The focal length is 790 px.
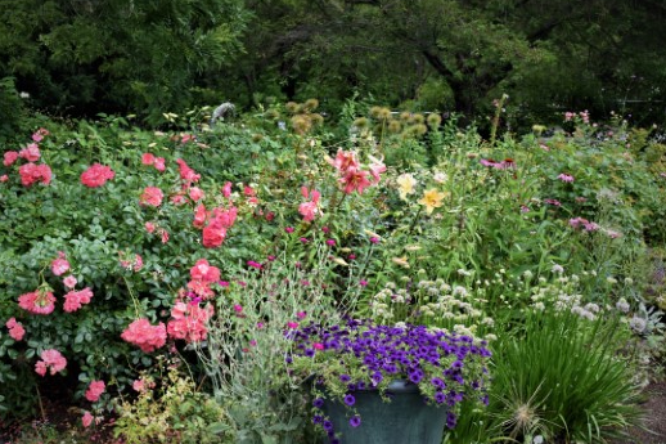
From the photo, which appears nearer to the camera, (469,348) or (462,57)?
(469,348)

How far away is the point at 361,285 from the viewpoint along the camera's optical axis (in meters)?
4.24

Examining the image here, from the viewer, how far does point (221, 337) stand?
11.4 feet

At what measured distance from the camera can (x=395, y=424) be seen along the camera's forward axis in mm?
2799

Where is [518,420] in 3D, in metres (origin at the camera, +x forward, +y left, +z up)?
(3.49, -0.82, -0.87)

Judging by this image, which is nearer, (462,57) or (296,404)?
(296,404)

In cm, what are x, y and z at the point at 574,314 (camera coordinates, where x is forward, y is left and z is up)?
(377, -114, -44)

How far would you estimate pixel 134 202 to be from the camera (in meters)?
4.09

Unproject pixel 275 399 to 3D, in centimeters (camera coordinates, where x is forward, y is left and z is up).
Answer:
(298, 22, -68)

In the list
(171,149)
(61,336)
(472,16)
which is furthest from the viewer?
(472,16)

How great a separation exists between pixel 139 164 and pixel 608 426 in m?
3.08

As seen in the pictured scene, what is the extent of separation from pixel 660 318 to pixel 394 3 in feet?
19.2

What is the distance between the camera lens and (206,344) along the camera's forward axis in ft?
12.0

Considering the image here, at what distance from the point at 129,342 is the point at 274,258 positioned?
2.89ft

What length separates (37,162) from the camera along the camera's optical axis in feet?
15.5

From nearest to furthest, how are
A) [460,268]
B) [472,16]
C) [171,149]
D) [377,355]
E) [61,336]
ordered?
[377,355]
[61,336]
[460,268]
[171,149]
[472,16]

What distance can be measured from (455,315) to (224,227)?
1.22m

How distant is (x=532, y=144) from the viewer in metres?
6.18

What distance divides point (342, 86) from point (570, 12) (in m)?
3.20

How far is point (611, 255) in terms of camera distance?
4958 mm

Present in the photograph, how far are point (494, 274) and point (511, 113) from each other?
7571 mm

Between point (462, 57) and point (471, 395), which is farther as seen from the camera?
point (462, 57)

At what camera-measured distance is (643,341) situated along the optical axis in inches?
183
